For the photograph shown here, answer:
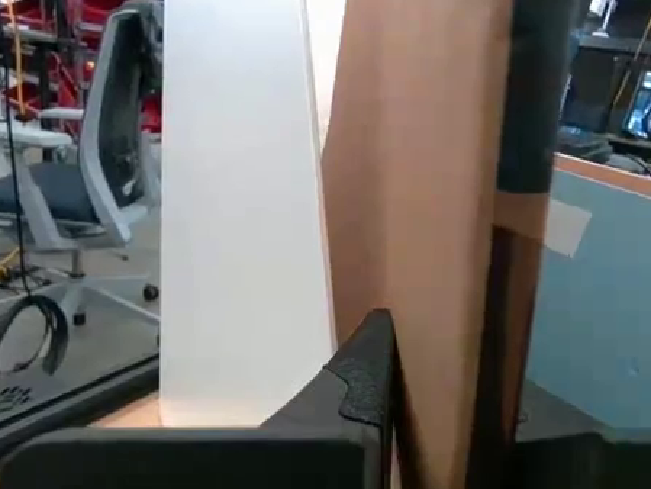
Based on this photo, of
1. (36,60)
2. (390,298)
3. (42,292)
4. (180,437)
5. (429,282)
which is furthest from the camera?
(36,60)

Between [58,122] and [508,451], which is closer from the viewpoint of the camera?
[508,451]

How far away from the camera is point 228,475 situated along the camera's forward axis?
0.035 meters

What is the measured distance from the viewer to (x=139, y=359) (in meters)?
0.351

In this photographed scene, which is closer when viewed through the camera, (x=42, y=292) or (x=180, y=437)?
(x=180, y=437)

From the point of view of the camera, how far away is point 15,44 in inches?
83.61

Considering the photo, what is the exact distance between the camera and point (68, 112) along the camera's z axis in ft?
5.958

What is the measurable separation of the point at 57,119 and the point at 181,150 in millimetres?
1833

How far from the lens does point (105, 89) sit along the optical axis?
140.3cm

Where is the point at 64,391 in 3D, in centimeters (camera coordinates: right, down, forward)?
(-16.5, 9.3, 31.0)

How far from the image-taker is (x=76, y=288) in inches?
71.30

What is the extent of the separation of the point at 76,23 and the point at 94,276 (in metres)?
1.214

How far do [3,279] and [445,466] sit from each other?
97.55 inches

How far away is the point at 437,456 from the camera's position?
7.1 centimetres

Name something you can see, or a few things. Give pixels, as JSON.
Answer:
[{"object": "brown folder", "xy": [419, 203]}, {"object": "light-blue folder", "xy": [650, 305]}]

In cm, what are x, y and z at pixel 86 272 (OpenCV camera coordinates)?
(-107.9, 12.6, 221.5)

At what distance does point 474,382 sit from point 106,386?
1.039ft

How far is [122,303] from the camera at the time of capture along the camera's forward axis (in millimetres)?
1954
